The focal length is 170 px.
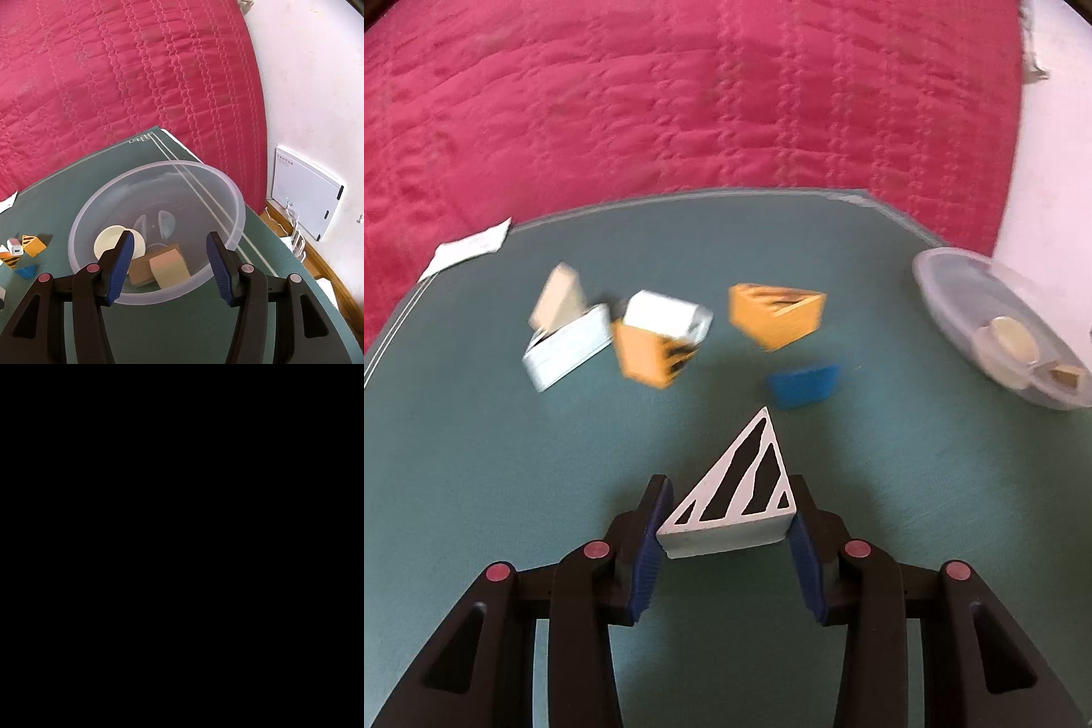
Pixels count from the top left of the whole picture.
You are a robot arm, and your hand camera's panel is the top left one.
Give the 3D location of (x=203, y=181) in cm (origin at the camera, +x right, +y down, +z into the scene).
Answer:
(3.2, 0.0, 26.3)

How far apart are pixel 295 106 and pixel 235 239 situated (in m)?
0.68

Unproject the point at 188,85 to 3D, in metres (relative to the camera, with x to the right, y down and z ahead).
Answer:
(0.028, -0.347, 0.554)

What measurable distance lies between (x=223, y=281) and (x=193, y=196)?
0.18 m

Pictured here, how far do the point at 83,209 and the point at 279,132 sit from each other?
32.06 inches

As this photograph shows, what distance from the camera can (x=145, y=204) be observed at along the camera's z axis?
0.843 ft

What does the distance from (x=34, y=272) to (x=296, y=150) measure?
0.93 m

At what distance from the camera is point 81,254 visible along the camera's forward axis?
0.568 ft

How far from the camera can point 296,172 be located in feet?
2.17

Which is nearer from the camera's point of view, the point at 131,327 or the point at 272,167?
the point at 131,327

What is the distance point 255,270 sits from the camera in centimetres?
7.5

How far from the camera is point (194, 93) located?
574 mm

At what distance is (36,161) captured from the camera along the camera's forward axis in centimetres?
47.6

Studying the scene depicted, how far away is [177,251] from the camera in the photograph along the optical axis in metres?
0.16

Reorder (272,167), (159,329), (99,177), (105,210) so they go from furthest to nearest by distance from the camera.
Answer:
(272,167) > (99,177) > (105,210) > (159,329)

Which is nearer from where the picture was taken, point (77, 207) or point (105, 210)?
point (105, 210)

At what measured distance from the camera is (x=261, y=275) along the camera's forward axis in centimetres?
7.1

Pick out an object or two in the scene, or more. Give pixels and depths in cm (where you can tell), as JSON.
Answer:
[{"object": "white wall", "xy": [323, 98]}, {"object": "cream disc", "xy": [113, 241]}, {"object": "white panel", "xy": [306, 193], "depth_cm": 63.1}, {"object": "clear plastic bowl", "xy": [236, 202]}]
